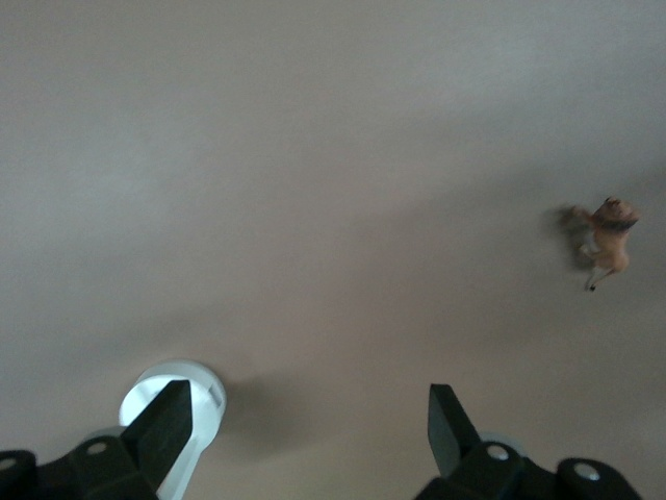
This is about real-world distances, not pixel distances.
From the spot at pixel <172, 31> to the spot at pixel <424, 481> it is 650 millimeters.
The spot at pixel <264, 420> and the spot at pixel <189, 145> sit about 359 millimeters from each other.
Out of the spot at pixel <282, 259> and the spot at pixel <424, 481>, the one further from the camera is the spot at pixel <424, 481>.
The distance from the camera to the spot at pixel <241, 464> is 552 millimeters.
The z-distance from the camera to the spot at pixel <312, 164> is 453 millimeters.
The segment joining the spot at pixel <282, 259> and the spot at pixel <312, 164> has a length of 117 millimeters.
